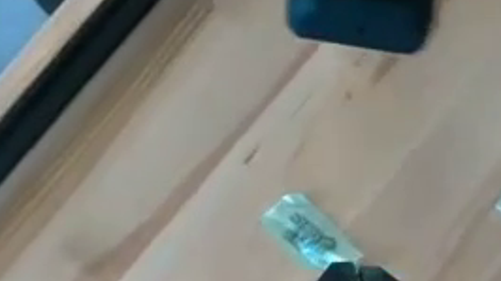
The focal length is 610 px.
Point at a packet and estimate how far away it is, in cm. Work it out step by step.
Position in the image: (307, 231)
Endpoints: (294, 254), (330, 218)
Apparent size = √((330 − 294)² + (254 − 218)²) = 51 px
Actual size ≈ 3.2 cm
Distance = focal length × actual size / apparent size = 610 × 3.2 / 51 = 38.3 cm
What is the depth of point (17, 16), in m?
1.216
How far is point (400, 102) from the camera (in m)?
0.393
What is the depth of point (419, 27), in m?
0.252
